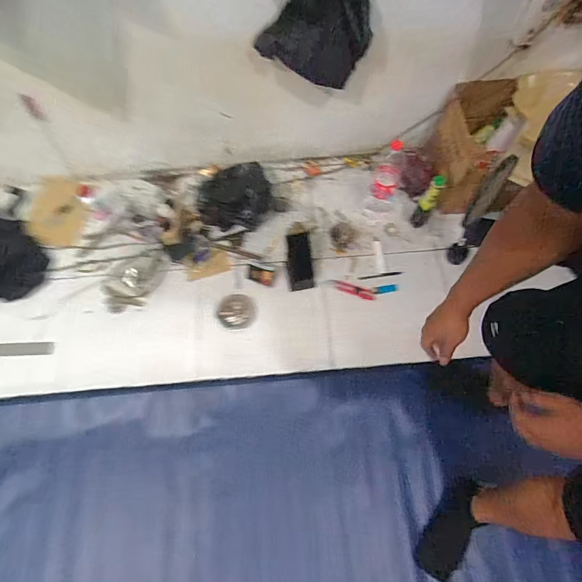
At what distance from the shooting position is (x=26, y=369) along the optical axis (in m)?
1.141

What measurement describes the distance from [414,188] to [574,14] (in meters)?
0.614

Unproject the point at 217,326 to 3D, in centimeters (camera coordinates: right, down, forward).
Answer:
(-22.9, 11.0, 121.2)

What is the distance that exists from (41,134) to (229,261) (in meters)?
0.704

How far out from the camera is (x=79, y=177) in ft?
4.554

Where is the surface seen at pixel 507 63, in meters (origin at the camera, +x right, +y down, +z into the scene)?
(0.690, -0.726, 1.232)

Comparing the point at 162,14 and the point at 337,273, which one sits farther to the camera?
the point at 337,273

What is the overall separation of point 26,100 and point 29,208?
0.376m

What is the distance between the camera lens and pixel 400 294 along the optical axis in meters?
1.258

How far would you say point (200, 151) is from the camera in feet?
4.563

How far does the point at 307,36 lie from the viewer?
105.2 centimetres

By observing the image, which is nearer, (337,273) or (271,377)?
(271,377)

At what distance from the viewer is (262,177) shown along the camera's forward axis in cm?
139.7

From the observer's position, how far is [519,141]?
3.633 feet

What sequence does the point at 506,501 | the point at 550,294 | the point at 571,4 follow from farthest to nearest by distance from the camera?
the point at 571,4 > the point at 506,501 > the point at 550,294

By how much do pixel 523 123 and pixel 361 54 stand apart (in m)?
0.549

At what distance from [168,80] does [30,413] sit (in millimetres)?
1026

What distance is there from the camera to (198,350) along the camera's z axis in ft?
3.898

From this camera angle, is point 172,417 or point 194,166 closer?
point 172,417

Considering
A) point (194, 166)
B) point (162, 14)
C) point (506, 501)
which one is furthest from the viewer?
point (194, 166)

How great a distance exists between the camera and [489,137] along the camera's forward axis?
4.257ft

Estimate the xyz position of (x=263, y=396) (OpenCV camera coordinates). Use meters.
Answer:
(-0.081, 0.306, 1.123)

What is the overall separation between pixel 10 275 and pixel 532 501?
1.529m
